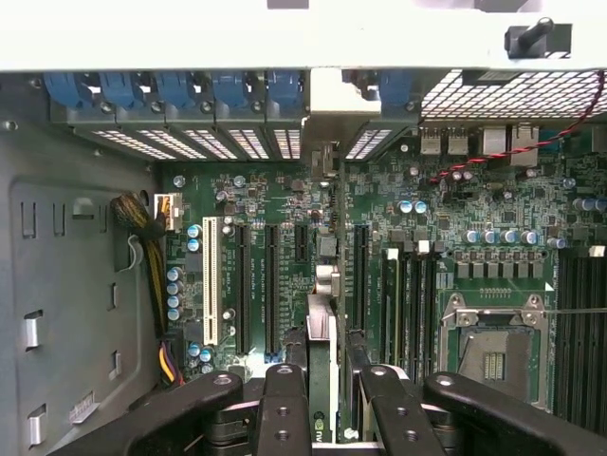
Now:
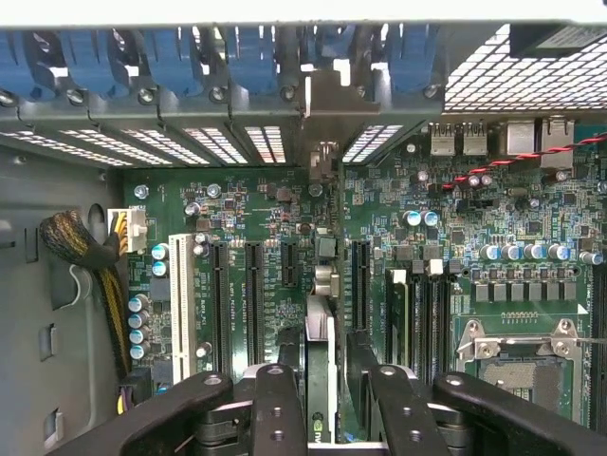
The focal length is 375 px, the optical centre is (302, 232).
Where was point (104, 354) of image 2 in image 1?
[147, 315]
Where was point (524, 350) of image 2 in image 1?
[499, 320]
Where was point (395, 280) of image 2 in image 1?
[390, 257]
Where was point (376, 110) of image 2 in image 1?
[368, 119]
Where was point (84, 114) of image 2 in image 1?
[162, 119]
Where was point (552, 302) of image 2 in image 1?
[523, 280]
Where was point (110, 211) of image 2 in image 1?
[156, 196]
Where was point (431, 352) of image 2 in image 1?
[419, 321]
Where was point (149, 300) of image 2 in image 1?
[183, 272]
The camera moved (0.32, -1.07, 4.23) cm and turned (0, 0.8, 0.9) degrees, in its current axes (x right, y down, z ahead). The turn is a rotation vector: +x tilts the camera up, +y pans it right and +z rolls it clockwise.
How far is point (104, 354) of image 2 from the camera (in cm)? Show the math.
In image 1: (147, 315)
Lens distortion: small
Without the rotation = (147, 315) rotated by (0, -0.8, -0.9) degrees = (142, 318)
Parallax in x = 142 - 104 = 38 px
Pixels from centre = 142 - 302 = -160 px
Depth = (focal length * move right - pixels from centre * move ahead) / parallax = (375 * 0.32 - (-160) * 4.23) / 38 = (120 - (-676.8)) / 38 = 796.8 / 38 = 21.0 cm
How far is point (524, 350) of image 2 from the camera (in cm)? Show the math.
In image 1: (499, 320)
Lens distortion: small
Without the rotation = (499, 320) rotated by (0, -0.8, -0.9) degrees = (494, 316)
Parallax in y = 316 - 350 = -34 px
Pixels from centre = 316 - 232 = 84 px
Depth = (focal length * move down - pixels from centre * move ahead) / parallax = (375 * (-1.07) - 84 * 4.23) / (-34) = (-401.25 - 355.32) / (-34) = -756.57 / (-34) = 22.3 cm
